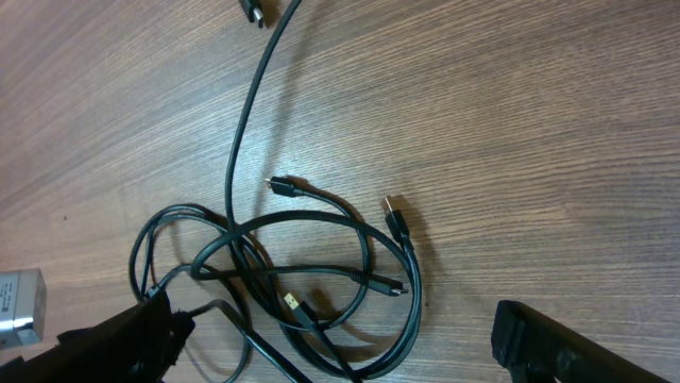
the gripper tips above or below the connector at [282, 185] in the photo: below
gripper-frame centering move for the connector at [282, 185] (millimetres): 44 left and 39 down
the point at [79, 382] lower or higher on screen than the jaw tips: lower
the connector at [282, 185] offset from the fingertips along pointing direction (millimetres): 178
